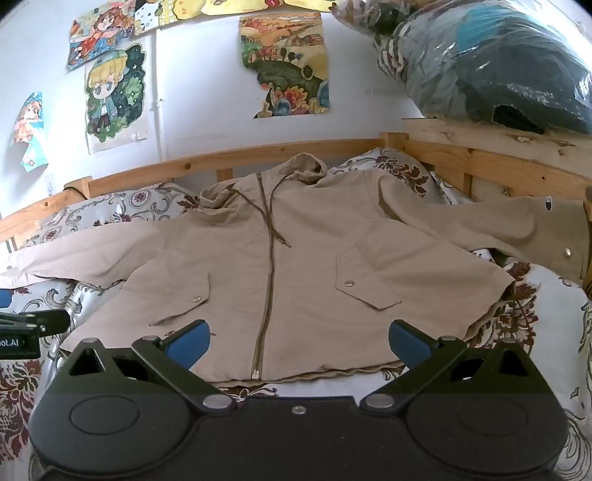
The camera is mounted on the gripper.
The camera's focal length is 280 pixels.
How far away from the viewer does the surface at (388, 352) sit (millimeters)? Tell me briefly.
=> Depth: 269 mm.
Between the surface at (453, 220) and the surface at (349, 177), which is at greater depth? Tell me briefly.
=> I think the surface at (349, 177).
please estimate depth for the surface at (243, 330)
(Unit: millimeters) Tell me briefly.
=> The camera is 345 mm from the surface at (243, 330).
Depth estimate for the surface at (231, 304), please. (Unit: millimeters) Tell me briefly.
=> It's about 411 mm away.
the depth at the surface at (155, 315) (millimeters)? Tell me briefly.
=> Estimated at 380 mm.
